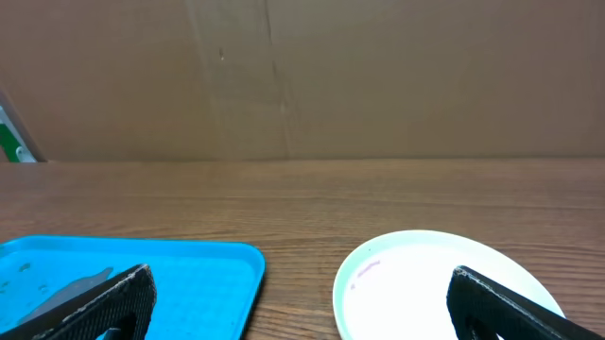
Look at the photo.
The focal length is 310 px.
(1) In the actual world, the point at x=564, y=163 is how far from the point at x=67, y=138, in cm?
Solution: 109.6 cm.
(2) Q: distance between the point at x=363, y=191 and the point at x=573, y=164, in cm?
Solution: 36.5 cm.
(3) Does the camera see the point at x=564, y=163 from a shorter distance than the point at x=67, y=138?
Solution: Yes.
